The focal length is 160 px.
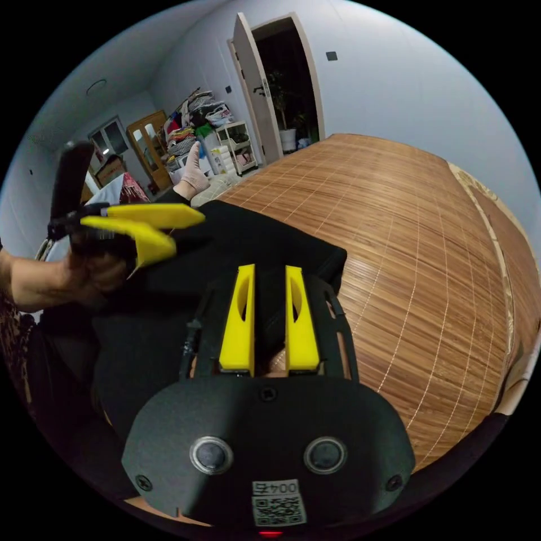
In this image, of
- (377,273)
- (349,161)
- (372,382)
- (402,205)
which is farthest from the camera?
(349,161)

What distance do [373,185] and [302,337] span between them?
0.466 m

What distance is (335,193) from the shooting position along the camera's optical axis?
0.340 metres

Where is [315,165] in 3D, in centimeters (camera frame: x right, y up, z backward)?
(15.0, 37.9, -45.8)

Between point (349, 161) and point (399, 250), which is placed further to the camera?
point (349, 161)

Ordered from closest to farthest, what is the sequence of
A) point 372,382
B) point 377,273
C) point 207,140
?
point 372,382 → point 377,273 → point 207,140

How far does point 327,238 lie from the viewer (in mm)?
263

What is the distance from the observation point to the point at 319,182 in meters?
0.383

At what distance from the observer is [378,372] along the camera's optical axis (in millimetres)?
139

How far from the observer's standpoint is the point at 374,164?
42.4cm

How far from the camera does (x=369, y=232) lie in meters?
0.252

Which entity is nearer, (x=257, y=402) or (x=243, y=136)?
(x=257, y=402)

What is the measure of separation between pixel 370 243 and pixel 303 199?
188 millimetres

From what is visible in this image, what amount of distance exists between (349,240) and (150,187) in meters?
5.083

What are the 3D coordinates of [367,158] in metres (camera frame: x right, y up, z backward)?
(0.385, 0.473, -0.465)

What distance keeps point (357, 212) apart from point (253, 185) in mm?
316

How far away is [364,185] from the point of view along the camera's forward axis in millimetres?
347

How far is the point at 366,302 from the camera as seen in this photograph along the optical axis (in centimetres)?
18.9

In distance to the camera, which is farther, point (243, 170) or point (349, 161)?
point (243, 170)

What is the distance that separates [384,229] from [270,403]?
322mm

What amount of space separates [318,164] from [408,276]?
48.1cm

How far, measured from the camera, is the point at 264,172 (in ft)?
1.601

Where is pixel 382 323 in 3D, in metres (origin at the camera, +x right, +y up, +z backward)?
(0.141, -0.061, -0.168)
